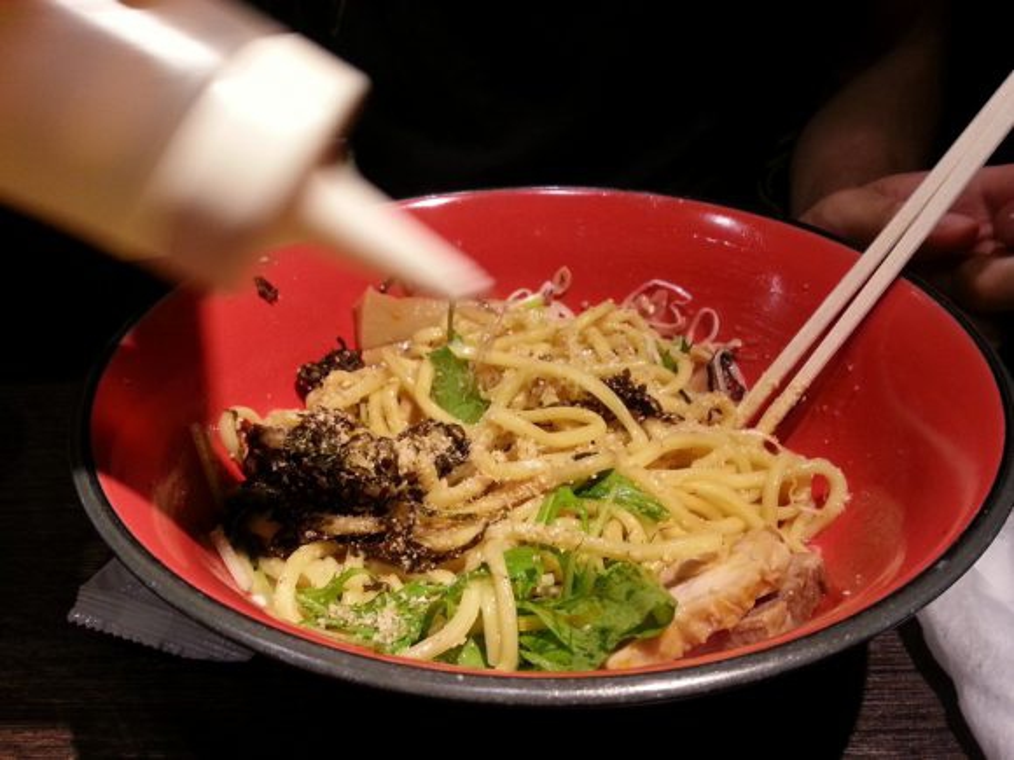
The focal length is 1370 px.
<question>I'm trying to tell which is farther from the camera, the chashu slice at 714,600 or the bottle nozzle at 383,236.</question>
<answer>chashu slice</answer>
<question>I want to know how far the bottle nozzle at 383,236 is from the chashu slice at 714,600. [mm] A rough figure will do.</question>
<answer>102</answer>
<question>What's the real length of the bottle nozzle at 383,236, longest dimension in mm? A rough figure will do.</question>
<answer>36</answer>
